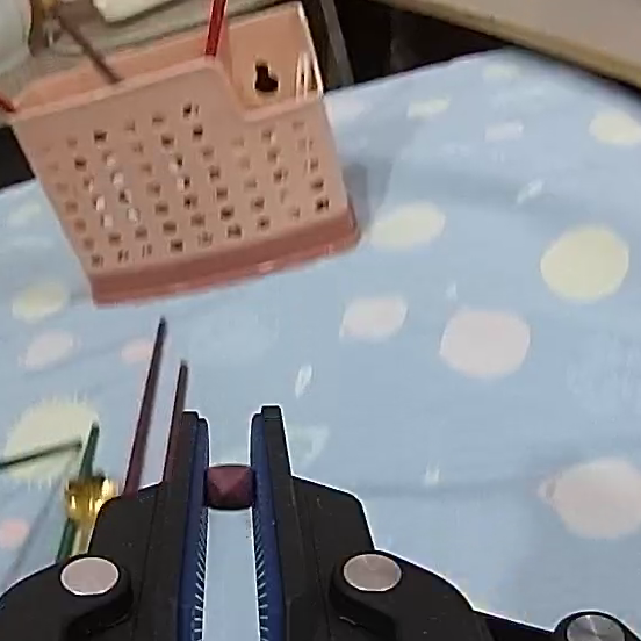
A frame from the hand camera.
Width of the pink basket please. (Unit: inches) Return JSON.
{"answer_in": 7.1}
